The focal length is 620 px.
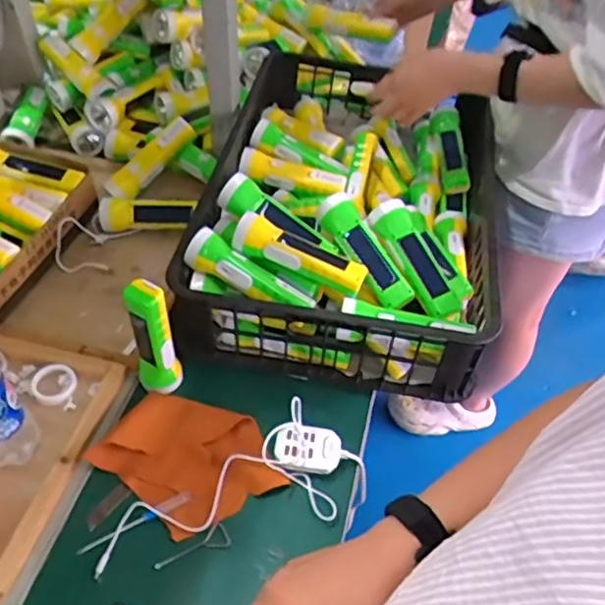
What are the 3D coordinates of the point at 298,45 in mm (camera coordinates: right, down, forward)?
(-10, -561, 1353)

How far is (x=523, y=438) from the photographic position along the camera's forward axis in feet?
1.506

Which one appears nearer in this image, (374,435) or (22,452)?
(22,452)

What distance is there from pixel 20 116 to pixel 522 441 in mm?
1051

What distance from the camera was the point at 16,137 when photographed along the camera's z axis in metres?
1.071

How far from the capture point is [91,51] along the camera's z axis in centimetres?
114.3

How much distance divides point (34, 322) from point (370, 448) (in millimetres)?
1050

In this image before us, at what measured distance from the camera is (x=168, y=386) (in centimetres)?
78.0

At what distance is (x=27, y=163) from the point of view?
964 mm

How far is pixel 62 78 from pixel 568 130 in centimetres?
87.9

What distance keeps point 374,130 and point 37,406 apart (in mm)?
780

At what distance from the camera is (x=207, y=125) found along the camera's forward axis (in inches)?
41.50

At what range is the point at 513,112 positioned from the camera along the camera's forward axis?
0.895 meters

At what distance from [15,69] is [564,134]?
0.949 meters

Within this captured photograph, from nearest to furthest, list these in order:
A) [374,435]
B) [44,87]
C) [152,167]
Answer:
[152,167] → [44,87] → [374,435]

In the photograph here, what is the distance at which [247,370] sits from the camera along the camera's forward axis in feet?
2.802

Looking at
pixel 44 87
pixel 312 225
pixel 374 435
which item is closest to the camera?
pixel 312 225

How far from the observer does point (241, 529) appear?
682mm

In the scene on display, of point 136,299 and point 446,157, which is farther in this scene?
point 446,157

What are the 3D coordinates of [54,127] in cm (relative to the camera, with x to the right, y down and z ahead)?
(-47.4, -33.5, 118.3)

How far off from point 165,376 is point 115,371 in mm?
78

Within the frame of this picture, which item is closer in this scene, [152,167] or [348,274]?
[348,274]

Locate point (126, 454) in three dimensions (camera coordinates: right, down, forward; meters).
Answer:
(-0.206, 0.177, 0.723)
